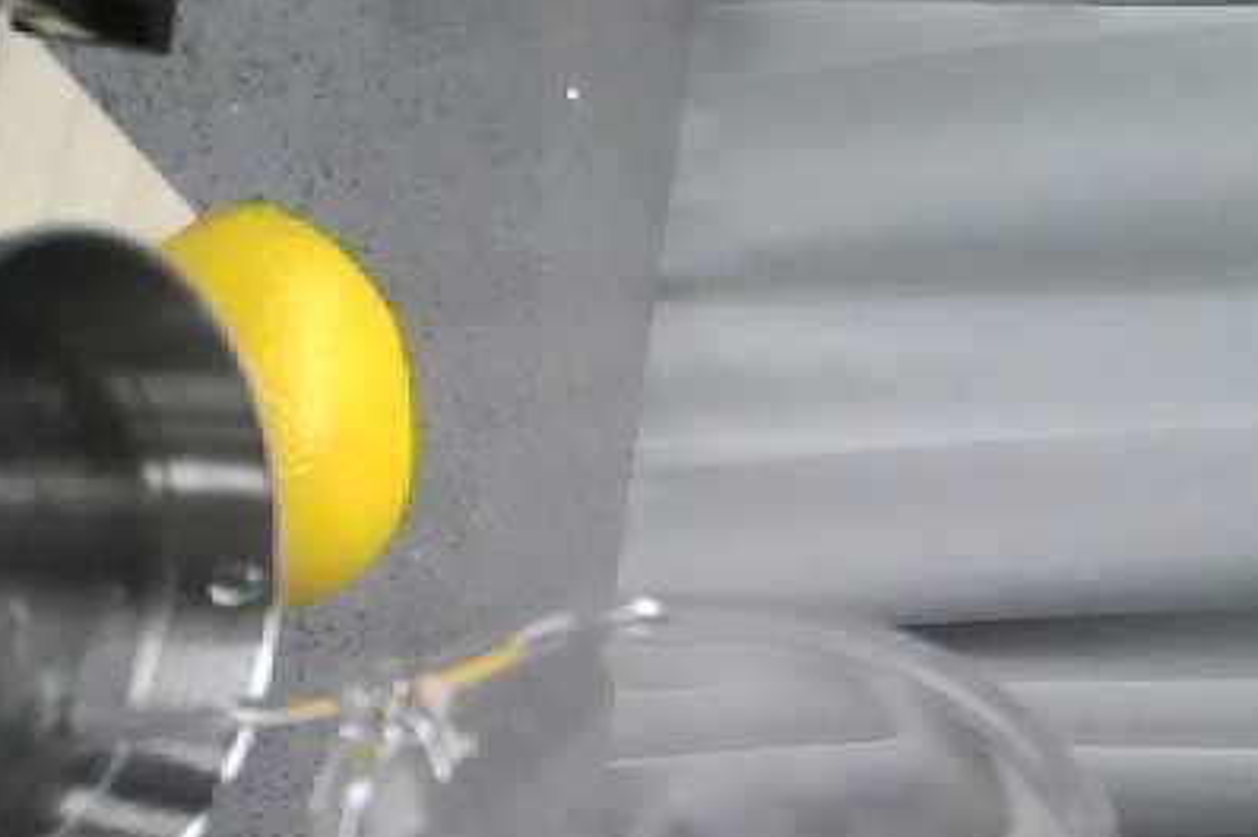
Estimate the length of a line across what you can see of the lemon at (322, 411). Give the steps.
Physical size ≈ 7.8 cm
Edges: (253, 199), (370, 558)
Size in the image = sqrt((370 - 253)^2 + (558 - 199)^2) = 378 px
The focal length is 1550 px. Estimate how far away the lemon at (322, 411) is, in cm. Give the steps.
Distance = focal length * physical size / size in the image = 1550 * 7.8 / 378 = 32.0 cm
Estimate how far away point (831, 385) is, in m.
0.758
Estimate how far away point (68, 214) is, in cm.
32.2
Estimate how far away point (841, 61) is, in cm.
80.8
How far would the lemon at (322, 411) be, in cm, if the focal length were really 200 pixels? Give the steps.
Distance = focal length * physical size / size in the image = 200 * 7.8 / 378 = 4.1 cm
